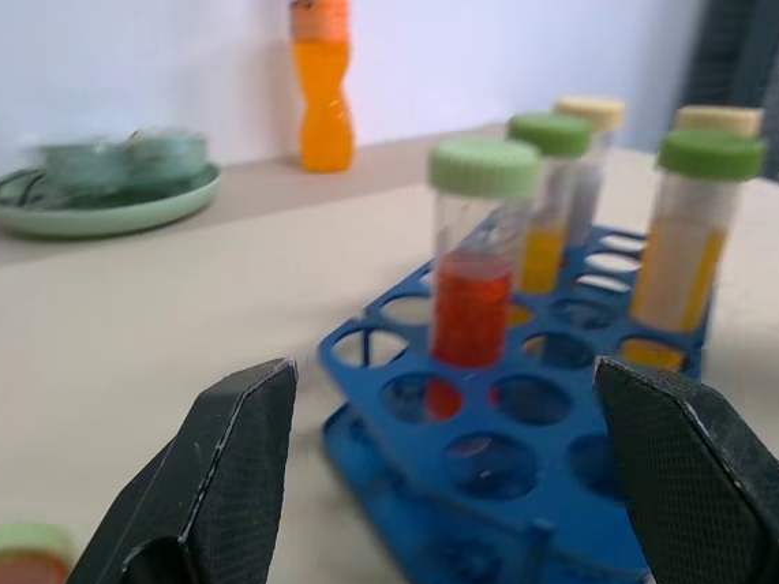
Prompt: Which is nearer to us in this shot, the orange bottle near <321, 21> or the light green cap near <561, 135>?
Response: The light green cap.

